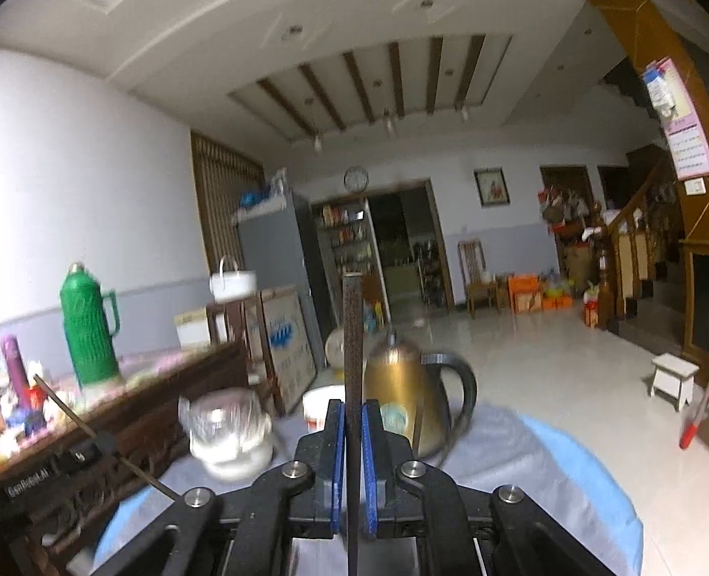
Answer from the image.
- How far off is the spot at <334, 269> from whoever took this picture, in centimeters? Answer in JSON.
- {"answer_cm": 425.9}
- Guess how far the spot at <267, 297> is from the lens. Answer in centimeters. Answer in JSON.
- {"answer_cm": 215.0}
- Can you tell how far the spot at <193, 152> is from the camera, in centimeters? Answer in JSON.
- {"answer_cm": 243.3}
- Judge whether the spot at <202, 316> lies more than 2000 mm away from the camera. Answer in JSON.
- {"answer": false}
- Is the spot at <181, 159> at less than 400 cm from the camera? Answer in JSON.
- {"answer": true}
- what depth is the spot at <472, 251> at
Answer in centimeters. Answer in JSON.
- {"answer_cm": 431.7}
